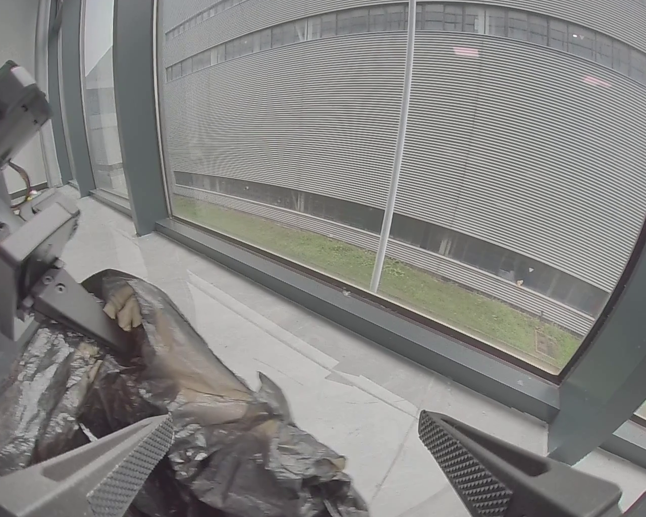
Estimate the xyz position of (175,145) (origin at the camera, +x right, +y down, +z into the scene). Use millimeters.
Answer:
(-497, -404, 787)

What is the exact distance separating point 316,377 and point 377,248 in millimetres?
286

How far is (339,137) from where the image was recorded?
504mm

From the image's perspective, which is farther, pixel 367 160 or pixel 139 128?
pixel 139 128

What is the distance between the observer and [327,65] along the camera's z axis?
45.5 centimetres

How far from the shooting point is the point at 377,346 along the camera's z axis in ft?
1.599

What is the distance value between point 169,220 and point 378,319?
857 mm

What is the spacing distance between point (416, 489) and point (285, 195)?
61.8 cm

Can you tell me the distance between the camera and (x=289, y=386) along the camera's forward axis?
39.1 centimetres

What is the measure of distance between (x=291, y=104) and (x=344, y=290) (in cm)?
42.9

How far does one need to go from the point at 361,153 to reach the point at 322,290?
0.298 meters

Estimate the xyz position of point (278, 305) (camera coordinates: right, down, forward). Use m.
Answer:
(-0.099, 0.105, 0.575)

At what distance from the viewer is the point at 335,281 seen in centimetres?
61.6

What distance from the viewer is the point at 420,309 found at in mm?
529

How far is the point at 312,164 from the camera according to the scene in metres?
0.560

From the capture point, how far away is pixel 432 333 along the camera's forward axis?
483mm

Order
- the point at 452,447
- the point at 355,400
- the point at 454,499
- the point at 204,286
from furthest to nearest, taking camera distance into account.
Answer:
the point at 204,286
the point at 355,400
the point at 454,499
the point at 452,447

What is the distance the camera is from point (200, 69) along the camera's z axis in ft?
2.025

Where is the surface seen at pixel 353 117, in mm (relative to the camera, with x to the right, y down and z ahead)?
(61, -269, 474)

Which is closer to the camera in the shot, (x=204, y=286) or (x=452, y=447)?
(x=452, y=447)

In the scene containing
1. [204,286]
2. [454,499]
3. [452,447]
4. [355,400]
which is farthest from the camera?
[204,286]

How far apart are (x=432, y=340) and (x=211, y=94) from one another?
81.7 cm

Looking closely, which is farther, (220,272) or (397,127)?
(220,272)
